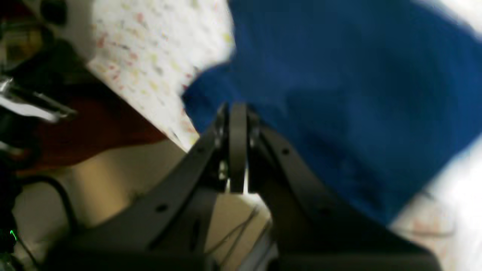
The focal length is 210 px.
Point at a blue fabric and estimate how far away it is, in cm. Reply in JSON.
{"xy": [354, 70], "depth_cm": 16.6}
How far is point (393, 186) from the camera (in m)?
0.171
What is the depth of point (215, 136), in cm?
9.0
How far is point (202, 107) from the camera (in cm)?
26.9
